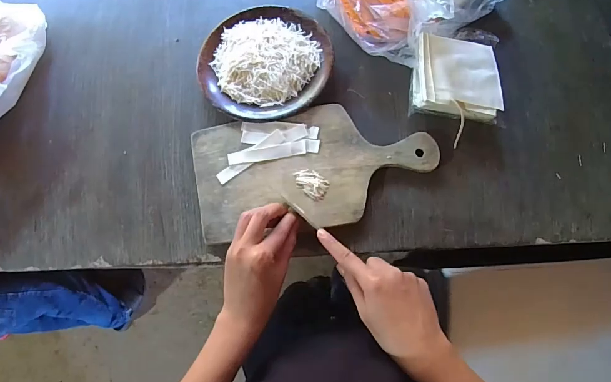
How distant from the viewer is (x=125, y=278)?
144.2cm

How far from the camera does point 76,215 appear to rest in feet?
1.745

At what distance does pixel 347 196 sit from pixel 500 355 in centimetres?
35.9

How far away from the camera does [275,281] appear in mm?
433

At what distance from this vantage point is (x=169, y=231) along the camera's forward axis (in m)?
0.511

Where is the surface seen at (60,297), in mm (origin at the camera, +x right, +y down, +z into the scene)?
(-810, 335, 1052)

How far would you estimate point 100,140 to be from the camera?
55.0cm

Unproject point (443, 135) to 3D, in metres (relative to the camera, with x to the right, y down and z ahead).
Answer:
(0.186, -0.078, 0.491)

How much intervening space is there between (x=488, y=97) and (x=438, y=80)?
2.80 inches

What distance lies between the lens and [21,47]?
51.0 cm

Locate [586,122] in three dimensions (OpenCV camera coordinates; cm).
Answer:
(44.4, -12.8, 47.8)

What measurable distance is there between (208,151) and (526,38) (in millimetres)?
527

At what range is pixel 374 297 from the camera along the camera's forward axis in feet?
1.233

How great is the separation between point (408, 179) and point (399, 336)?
0.207 meters

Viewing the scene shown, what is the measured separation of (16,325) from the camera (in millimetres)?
844

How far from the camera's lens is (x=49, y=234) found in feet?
1.750

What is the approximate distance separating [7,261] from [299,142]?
56.2 centimetres

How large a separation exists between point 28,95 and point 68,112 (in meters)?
0.134
